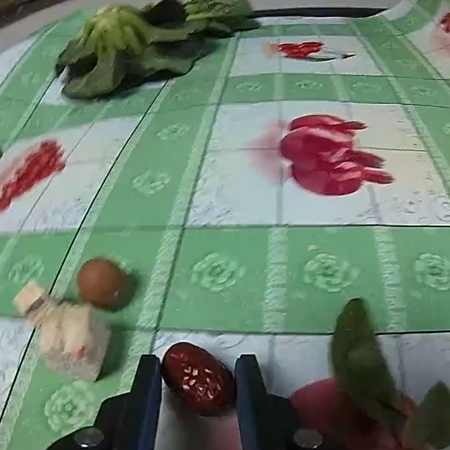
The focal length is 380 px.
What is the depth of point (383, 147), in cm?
19.6
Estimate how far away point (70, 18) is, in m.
0.418
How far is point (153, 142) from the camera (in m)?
0.243
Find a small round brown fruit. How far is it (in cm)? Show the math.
Location: (101, 281)
Edge pixels: (79, 271), (129, 297)
Size in the image = √((129 - 79)² + (297 - 271)²) = 56 px
Actual size ≈ 2.3 cm
Depth = focal length × actual size / size in the image = 380 × 2.3 / 56 = 15.6 cm
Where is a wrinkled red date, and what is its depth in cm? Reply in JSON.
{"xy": [207, 387], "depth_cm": 11.5}
